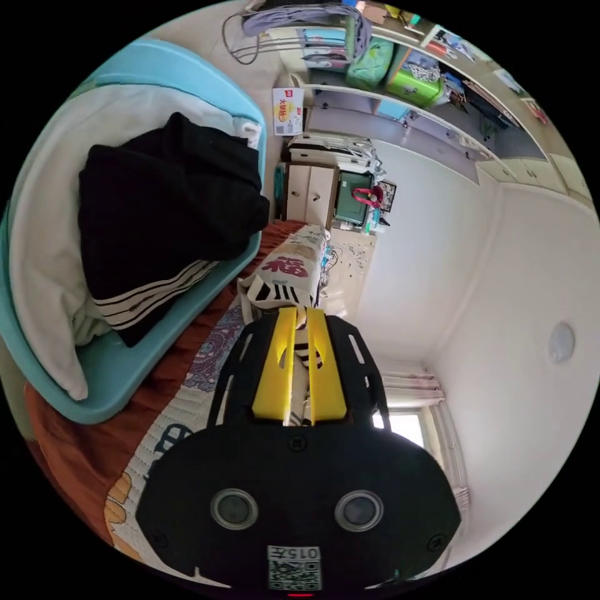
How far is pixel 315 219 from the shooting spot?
1.78 m

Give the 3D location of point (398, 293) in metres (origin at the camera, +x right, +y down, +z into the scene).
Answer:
(1.745, -0.230, 2.892)

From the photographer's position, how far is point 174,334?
0.802 ft

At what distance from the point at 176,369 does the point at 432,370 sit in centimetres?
492.1

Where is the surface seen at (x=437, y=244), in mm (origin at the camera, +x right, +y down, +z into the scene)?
(2302, -1050, 2335)

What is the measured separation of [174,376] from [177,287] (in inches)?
7.19

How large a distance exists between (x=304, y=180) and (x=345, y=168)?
0.56m

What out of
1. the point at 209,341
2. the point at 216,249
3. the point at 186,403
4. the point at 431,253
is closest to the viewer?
the point at 186,403

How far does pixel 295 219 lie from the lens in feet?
5.97

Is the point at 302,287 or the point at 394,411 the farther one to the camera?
the point at 394,411

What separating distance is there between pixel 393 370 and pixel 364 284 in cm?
211.1

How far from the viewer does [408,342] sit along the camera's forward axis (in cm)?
340.4

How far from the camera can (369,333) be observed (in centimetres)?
340.1

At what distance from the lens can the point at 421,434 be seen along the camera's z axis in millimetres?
2434

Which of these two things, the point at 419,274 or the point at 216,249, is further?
the point at 419,274

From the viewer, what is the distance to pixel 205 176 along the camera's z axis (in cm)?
23.4

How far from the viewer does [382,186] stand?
2.08 metres

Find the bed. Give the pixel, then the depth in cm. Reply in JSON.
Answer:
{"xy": [187, 375], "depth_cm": 20.2}
